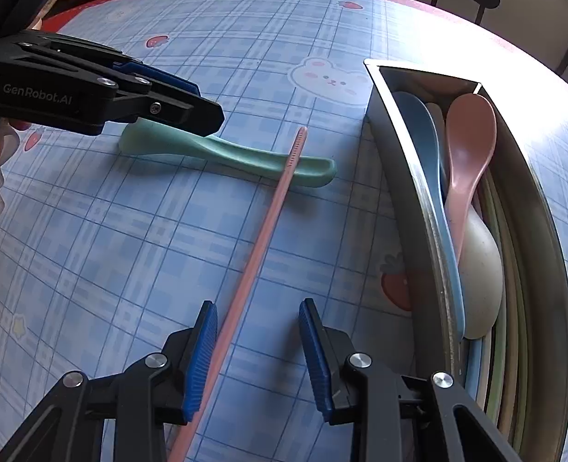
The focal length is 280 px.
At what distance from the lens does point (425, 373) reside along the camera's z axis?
0.340 ft

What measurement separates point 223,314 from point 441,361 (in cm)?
9.8

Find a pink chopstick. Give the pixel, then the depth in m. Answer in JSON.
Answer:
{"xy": [258, 242], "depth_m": 0.135}

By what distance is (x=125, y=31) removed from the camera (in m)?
0.239

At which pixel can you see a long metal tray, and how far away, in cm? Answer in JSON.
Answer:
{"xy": [406, 186], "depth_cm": 11.9}

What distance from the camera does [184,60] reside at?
20.1cm

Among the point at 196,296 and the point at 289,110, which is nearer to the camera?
the point at 196,296

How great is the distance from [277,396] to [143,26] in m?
0.379

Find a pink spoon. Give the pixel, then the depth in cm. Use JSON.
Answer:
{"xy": [466, 143], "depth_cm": 14.1}

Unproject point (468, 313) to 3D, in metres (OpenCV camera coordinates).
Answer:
(0.088, 0.038, 0.109)

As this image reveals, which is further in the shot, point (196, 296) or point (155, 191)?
point (155, 191)

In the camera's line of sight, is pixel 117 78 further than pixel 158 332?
No

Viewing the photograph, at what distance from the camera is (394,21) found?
0.235 meters

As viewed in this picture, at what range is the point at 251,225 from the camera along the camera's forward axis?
5.66 inches

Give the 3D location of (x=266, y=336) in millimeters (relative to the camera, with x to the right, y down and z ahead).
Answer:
(-8, 48, 123)

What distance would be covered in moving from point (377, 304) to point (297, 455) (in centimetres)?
8.3

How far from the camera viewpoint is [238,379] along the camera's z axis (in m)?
0.116

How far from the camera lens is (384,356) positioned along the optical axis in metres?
0.120

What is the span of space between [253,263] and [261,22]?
0.783ft

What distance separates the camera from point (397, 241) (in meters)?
0.141
